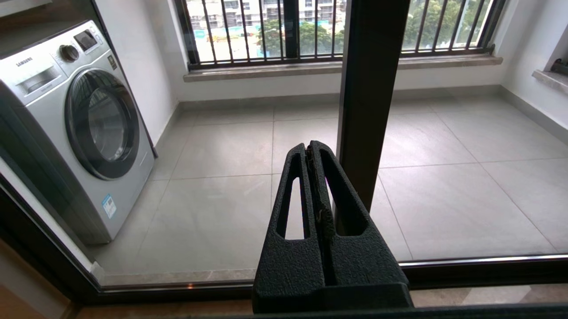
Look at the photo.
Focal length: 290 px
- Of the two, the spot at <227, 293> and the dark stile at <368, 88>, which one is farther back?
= spot at <227, 293>
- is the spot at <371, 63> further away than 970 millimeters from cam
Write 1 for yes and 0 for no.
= 0
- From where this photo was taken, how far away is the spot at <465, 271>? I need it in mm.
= 1065
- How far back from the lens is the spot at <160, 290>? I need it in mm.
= 1142
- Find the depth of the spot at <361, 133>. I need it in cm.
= 58.6
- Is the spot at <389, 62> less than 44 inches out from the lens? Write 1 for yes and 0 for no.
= 1
